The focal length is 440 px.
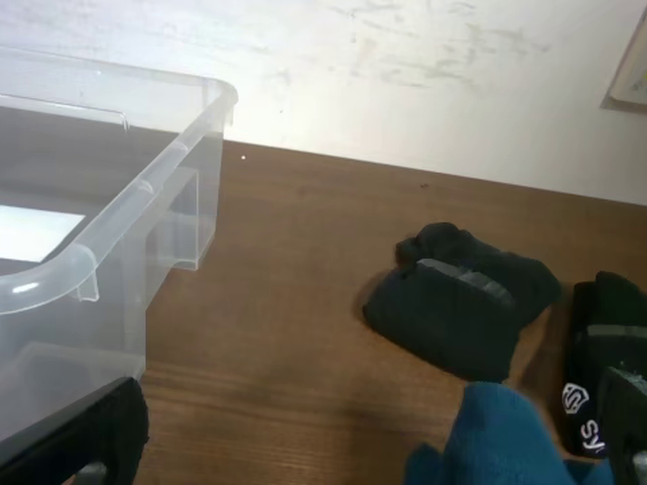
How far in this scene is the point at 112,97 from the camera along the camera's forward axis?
377mm

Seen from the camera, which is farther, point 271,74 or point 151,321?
point 271,74

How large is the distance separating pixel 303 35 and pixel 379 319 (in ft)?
1.249

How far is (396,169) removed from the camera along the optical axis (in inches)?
24.02

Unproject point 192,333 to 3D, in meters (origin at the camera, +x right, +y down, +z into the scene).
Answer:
(-0.094, 0.065, 0.320)

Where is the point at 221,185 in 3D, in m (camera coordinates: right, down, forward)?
(-0.115, -0.065, 0.507)

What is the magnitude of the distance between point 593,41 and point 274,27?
0.394m

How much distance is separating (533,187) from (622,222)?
126 millimetres

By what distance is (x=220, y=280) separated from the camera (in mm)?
372

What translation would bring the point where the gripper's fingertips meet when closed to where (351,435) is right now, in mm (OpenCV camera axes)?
(11, 84, 172)

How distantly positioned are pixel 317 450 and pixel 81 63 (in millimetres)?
347

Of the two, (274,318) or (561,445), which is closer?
(561,445)

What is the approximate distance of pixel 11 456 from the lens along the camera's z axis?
6.6cm

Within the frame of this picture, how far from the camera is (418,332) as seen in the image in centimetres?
31.6

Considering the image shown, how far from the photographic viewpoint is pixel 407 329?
32.1 cm

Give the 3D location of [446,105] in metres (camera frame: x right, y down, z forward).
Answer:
(0.165, -0.182, 0.572)

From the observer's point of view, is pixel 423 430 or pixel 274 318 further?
pixel 274 318

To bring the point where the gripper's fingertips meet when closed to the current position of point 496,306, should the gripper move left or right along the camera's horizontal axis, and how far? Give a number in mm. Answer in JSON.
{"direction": "right", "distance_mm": 127}

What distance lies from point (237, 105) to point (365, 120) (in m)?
0.173

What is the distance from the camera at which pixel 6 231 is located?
0.386m

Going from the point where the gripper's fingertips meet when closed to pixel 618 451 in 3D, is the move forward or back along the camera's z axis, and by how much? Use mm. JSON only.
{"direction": "back", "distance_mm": 18}

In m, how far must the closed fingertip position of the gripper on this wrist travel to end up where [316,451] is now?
0.183

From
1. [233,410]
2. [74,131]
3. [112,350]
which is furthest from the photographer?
[74,131]

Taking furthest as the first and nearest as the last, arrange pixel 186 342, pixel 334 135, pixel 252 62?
pixel 334 135, pixel 252 62, pixel 186 342

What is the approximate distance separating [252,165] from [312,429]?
0.372 metres

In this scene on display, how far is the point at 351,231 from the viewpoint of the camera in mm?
463

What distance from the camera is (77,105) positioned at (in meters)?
0.383
